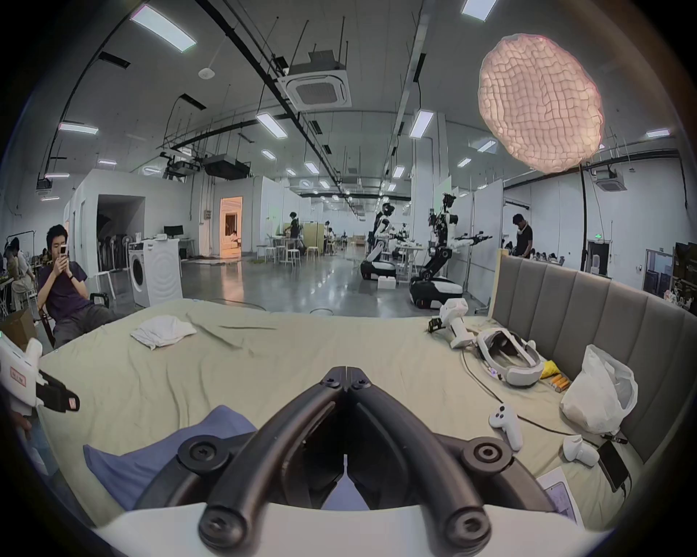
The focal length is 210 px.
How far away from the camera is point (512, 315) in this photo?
0.761 metres

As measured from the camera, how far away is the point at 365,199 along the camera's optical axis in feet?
22.065

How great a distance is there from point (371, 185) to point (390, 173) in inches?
32.77

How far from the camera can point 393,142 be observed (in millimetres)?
5448

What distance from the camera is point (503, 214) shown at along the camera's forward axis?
201.2 cm

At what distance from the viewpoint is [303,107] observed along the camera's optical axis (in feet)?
9.106

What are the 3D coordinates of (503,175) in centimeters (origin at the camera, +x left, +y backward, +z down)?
(-542.5, -530.3, -362.7)

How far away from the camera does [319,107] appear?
2.811m

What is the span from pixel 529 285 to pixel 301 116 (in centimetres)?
594.4

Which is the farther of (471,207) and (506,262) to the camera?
(471,207)

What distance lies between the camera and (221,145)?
5.043m

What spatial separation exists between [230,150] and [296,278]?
5.460 meters

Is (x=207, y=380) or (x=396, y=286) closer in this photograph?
(x=207, y=380)

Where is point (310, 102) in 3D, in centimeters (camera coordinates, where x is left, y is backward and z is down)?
(65.5, -262.4, -299.4)

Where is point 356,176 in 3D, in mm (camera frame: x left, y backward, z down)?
(-288, -6935, -3744)

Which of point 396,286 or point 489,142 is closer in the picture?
point 396,286

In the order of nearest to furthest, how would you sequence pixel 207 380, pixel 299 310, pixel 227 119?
pixel 207 380
pixel 299 310
pixel 227 119

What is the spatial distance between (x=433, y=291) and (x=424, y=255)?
2094 millimetres

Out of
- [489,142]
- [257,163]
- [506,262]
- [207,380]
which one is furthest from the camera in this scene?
[257,163]

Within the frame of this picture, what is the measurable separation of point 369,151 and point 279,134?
11.957 feet

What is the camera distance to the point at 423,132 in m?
3.693

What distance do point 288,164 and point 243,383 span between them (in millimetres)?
7861

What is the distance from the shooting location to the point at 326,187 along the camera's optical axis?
270.26 inches
